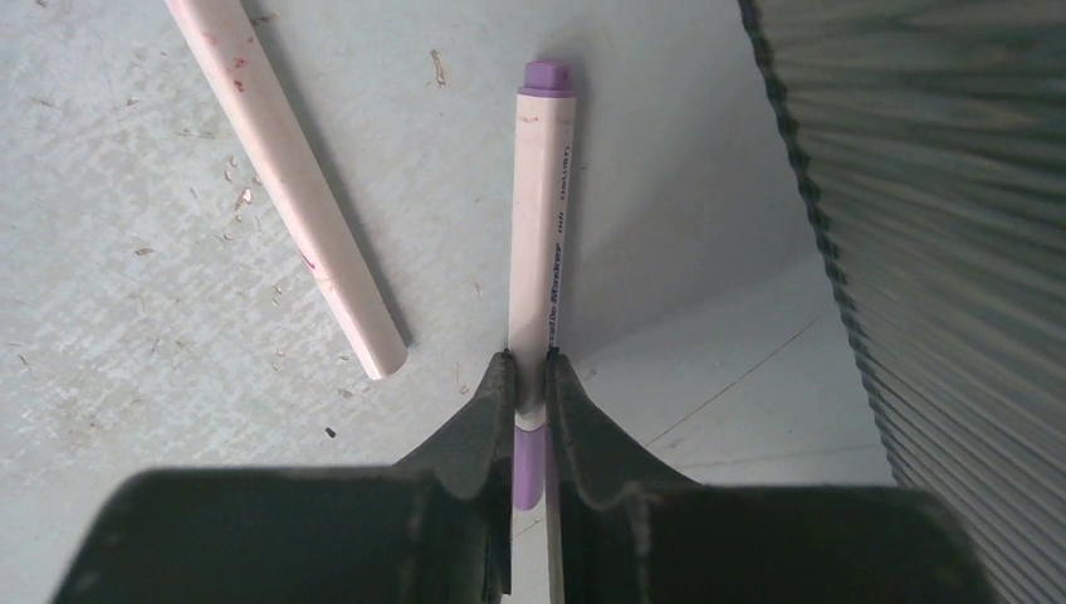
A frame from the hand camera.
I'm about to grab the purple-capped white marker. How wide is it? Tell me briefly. Best guess: 1.2 centimetres.
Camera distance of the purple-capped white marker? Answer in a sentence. I'd estimate 11.6 centimetres.
